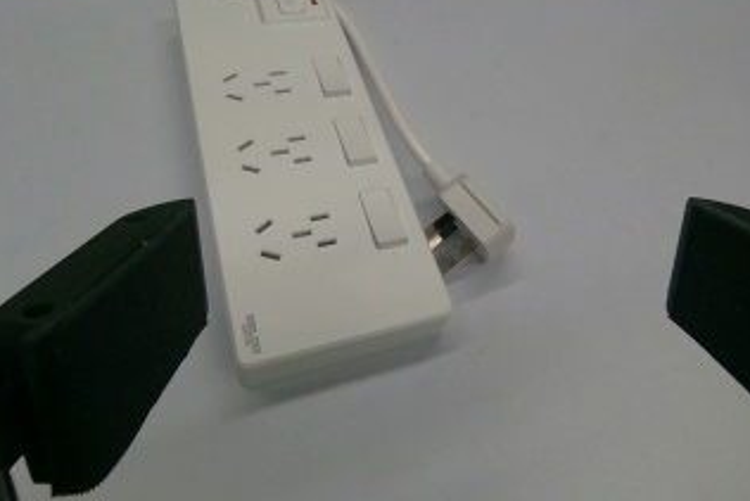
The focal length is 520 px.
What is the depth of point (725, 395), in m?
0.231
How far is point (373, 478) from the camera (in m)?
0.190
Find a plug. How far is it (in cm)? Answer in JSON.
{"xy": [471, 229], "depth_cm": 22.0}
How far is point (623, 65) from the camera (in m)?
0.348
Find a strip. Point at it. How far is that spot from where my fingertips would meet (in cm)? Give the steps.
Where the fingertips would meet: at (449, 225), depth ≈ 11.2 cm
Strip: at (304, 217), depth ≈ 21.7 cm
Ahead = object depth − fingertip depth = 21.7 − 11.2 = 10.5 cm
Right of the fingertips ≈ -5.1 cm
Down from the fingertips ≈ -0.2 cm
Straight-line distance = √(ahead² + right² + down²) = √(10.5² + (-5.1)² + (-0.2)²) = 11.7 cm
